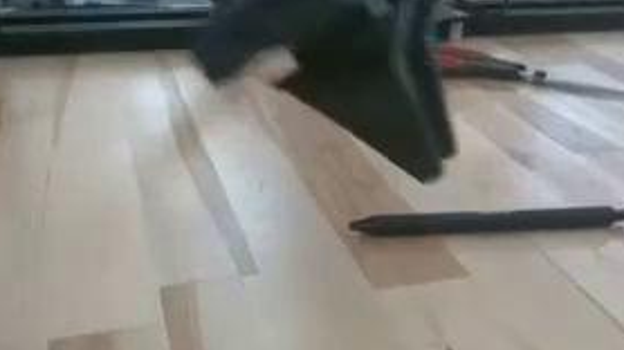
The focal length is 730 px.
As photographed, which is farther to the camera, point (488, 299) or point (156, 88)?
point (156, 88)

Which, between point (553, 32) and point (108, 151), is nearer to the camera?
point (108, 151)

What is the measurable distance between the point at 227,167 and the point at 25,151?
121mm

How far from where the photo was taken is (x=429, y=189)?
0.406m

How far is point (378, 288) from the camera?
313mm

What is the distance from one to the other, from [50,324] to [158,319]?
4.1 centimetres

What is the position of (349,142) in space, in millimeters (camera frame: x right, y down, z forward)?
(24, -20, 467)

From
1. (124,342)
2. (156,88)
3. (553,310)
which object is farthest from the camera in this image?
(156,88)

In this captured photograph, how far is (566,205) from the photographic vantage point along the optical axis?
1.285ft

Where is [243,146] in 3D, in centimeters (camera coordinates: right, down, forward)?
(-4.1, -1.6, 45.9)

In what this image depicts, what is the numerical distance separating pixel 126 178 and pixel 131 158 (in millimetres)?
26

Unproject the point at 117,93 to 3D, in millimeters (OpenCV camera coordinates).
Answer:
(-140, -58, 548)

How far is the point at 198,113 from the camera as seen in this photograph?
0.512 m

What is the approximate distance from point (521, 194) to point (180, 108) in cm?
24.2

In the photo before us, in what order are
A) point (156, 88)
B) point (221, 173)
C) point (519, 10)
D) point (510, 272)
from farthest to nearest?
point (519, 10)
point (156, 88)
point (221, 173)
point (510, 272)

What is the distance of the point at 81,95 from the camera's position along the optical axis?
1.773 ft

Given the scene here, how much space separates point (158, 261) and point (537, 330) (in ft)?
0.552

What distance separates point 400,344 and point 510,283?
7.0 cm

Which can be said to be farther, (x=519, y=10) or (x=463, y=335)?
(x=519, y=10)

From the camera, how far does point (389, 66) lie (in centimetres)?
28.4

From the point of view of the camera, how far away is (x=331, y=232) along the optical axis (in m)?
0.360

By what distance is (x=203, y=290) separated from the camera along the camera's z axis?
1.013 feet

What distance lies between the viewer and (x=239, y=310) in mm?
297
